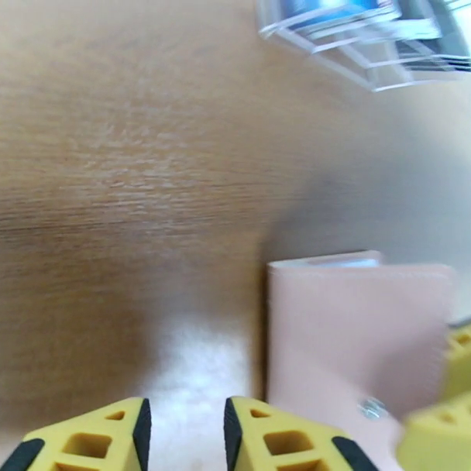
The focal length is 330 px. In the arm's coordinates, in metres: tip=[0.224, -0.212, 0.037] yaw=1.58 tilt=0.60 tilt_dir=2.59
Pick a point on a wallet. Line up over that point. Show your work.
Wallet: at (354, 325)
Spot straight below the gripper: (173, 374)
Gap right in the picture: about 0.049 m
Gap up in the picture: about 0.022 m
Picture right, in the arm's axes = (cos(yaw), sin(yaw)) = (cos(1.58), sin(1.58)) = (-0.009, 1.000)
Picture up, in the arm's axes = (-sin(yaw), cos(yaw)) = (-1.000, -0.009)
Move = gap right * picture right + gap up * picture up = 0.049 * (-0.009, 1.000) + 0.022 * (-1.000, -0.009) = (-0.022, 0.049) m
Target = tip + move = (0.224, -0.212) + (-0.022, 0.049) = (0.202, -0.163) m
Distance to move = sqrt((-0.022)^2 + 0.049^2) = 0.054 m
Lined up already (within 0.02 m)? 0.054 >= 0.02, so no
